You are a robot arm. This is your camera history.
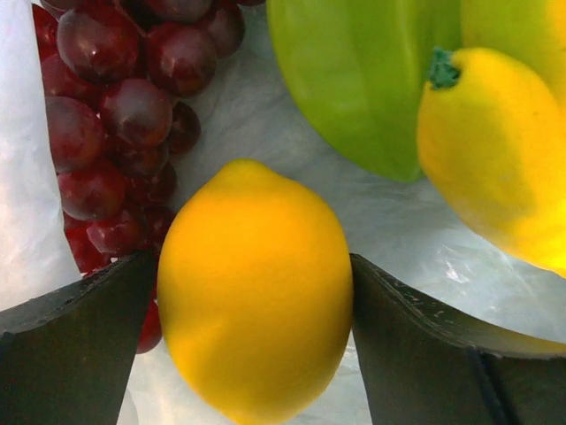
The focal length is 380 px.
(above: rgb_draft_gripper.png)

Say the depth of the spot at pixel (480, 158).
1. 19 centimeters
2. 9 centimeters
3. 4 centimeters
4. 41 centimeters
2
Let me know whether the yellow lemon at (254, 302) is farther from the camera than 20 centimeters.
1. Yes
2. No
2
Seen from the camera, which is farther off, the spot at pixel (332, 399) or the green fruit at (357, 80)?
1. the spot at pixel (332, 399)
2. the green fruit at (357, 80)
1
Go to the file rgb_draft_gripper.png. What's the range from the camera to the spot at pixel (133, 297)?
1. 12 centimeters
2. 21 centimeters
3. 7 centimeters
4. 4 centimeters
1
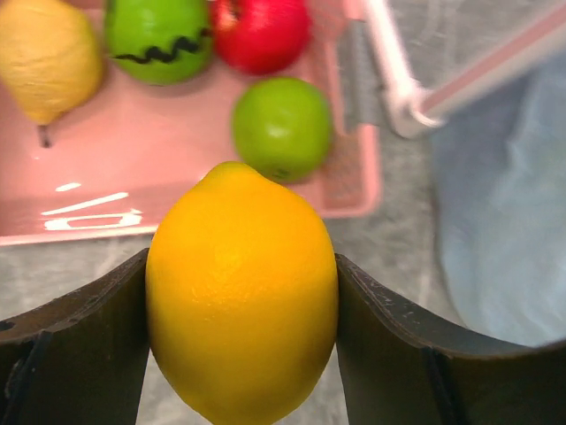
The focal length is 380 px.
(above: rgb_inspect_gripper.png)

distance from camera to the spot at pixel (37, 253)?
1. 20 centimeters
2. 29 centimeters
2
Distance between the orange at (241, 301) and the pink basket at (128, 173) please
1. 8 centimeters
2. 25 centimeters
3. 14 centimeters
2
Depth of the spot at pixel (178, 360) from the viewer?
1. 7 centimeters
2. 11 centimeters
2
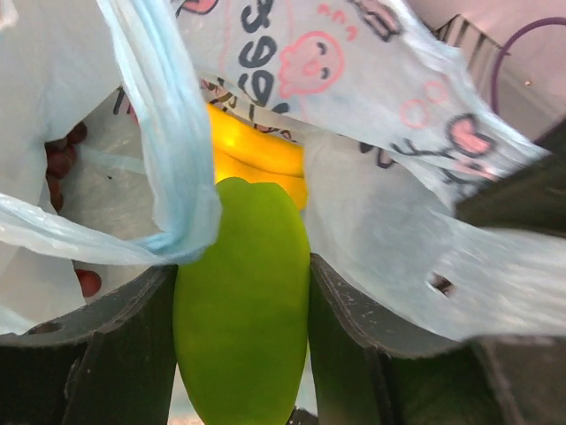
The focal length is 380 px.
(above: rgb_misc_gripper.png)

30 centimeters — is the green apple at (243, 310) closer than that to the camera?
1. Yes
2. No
1
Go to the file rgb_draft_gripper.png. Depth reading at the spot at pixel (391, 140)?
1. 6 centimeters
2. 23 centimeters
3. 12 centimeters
3
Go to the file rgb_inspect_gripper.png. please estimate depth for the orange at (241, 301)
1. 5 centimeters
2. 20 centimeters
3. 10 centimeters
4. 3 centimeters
3
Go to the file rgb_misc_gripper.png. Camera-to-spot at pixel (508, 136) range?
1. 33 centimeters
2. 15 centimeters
2
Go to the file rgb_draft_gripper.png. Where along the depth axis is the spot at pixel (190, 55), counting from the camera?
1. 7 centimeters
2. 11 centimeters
2
